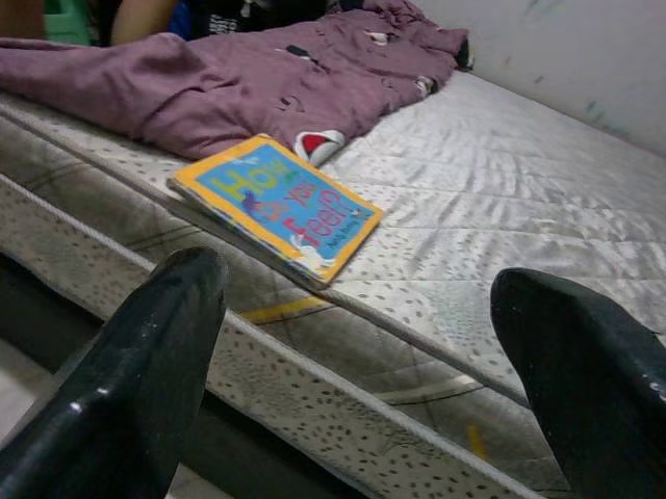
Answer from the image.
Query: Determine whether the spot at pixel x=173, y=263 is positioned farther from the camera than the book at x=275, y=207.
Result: No.
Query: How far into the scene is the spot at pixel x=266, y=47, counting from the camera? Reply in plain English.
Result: That's 34.4in.
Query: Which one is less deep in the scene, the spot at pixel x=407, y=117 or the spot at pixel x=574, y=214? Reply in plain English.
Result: The spot at pixel x=574, y=214 is nearer.
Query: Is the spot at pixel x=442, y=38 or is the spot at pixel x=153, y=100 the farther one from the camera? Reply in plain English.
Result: The spot at pixel x=442, y=38 is the more distant one.
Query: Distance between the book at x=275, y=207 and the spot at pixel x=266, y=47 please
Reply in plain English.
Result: My estimate is 23.1in.
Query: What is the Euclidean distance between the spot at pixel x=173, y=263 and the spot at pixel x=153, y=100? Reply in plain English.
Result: ~17.3in
